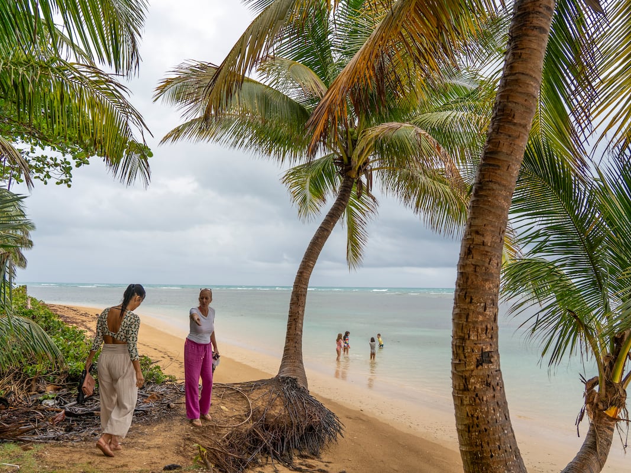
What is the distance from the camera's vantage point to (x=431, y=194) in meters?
9.40

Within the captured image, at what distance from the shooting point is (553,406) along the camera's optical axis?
39.4ft

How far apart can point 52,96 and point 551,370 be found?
18415mm

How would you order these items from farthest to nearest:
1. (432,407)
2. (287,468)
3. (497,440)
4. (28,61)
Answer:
(432,407) → (287,468) → (28,61) → (497,440)

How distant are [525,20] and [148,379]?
6916mm

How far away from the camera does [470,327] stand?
2.94 meters

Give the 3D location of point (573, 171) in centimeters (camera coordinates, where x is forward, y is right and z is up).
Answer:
(472, 269, 68)

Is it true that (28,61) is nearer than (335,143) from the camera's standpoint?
Yes

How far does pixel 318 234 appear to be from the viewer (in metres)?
8.30

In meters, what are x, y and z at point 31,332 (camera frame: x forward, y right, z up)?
(4.46, -2.86, -0.97)

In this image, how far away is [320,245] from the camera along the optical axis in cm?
825

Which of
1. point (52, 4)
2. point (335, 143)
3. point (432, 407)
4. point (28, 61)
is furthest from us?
point (432, 407)

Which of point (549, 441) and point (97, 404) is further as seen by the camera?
point (549, 441)

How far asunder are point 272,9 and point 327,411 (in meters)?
5.55

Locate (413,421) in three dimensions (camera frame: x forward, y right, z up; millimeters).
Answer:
(9453, 2063, -3898)

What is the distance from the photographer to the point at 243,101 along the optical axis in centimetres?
749

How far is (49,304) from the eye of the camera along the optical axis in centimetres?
2270

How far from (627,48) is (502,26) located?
1.25 metres

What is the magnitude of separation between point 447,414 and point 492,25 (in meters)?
8.42

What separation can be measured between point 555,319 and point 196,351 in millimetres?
4173

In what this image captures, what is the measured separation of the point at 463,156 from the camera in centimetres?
904

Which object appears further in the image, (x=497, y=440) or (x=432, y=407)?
(x=432, y=407)

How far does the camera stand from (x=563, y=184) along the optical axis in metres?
4.63
